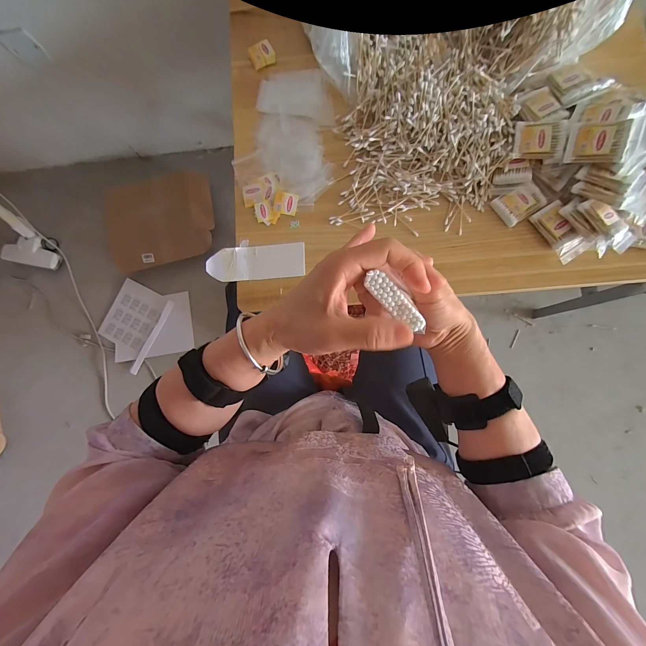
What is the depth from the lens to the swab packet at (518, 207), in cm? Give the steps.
Opposite edges: (498, 216), (539, 188)
True span across the view ≈ 8.8 cm
Span in pixels = √((539 − 498)² + (216 − 188)²) = 50 px
Focal length ≈ 300 px
Distance from the camera = focal length × true span / span in pixels = 300 × 8.8 / 50 = 52.8 cm
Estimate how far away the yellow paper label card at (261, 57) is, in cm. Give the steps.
Opposite edges: (257, 43), (268, 67)
True span across the view ≈ 5.4 cm
Span in pixels = √((268 − 257)² + (67 − 43)²) = 26 px
Distance from the camera = focal length × true span / span in pixels = 300 × 5.4 / 26 = 62.3 cm
